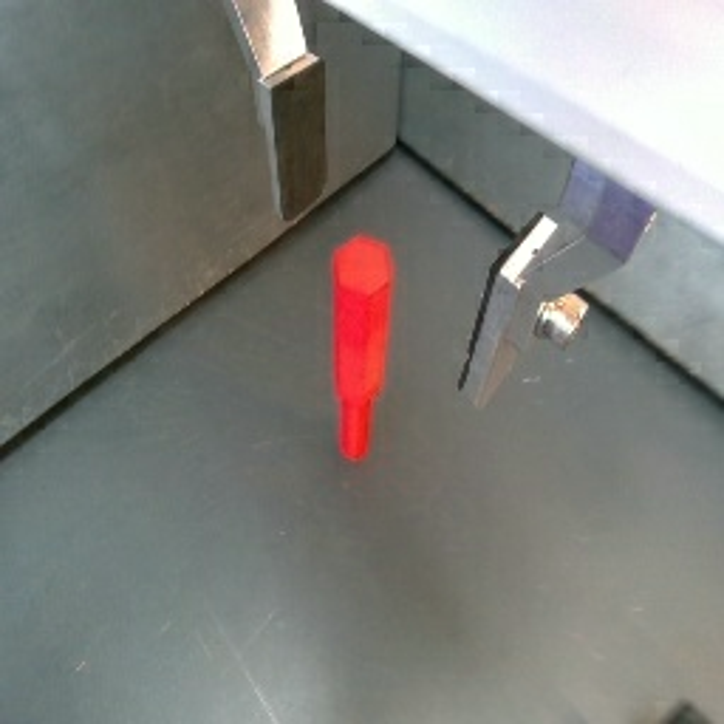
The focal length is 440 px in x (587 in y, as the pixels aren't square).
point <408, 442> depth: 240 millimeters
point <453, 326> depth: 278 millimeters
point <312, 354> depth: 265 millimeters
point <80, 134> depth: 234 millimeters
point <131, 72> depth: 245 millimeters
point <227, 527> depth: 217 millimeters
